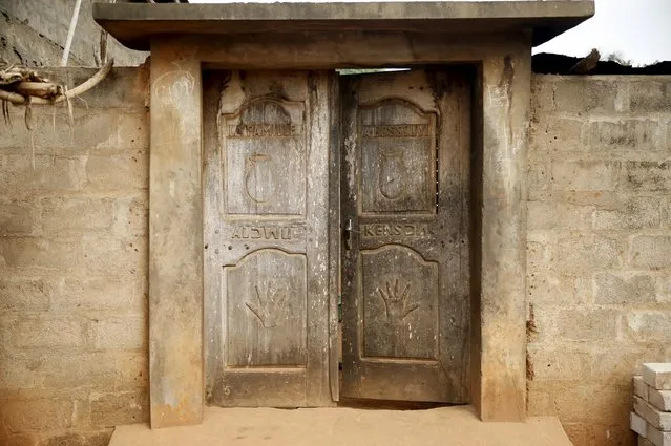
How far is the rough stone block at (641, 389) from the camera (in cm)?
337.9
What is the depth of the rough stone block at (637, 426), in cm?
339.9
